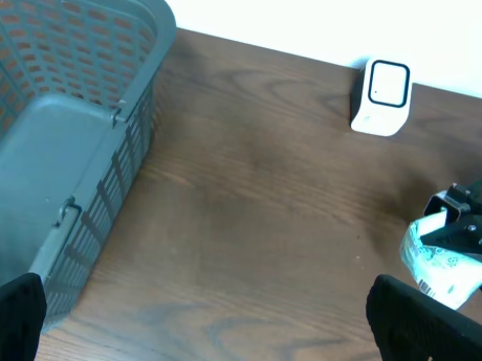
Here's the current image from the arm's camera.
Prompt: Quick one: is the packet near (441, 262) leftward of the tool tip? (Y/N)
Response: N

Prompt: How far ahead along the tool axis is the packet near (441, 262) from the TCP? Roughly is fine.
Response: 236 mm

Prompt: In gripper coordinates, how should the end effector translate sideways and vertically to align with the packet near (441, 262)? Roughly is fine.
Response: 278 mm right, 194 mm down

